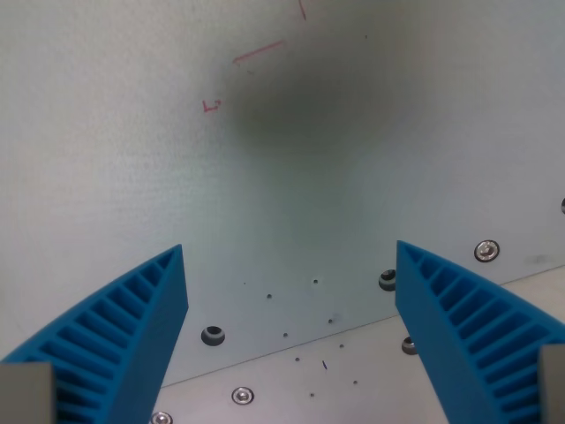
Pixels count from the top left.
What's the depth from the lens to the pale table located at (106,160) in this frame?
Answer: Approx. 35cm.
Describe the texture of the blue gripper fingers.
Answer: Ridged, with parallel slats
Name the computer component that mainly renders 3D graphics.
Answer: The GPU (graphics processing unit)
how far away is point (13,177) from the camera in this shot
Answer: Approx. 35cm.
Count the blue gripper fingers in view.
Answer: Two
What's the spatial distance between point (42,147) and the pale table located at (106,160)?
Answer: Approx. 4cm.
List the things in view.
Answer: Two blue ridged gripper fingers, a pale grey surface with holes and red marks, and some round metal fittings.
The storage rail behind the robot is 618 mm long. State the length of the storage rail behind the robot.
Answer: 618 mm
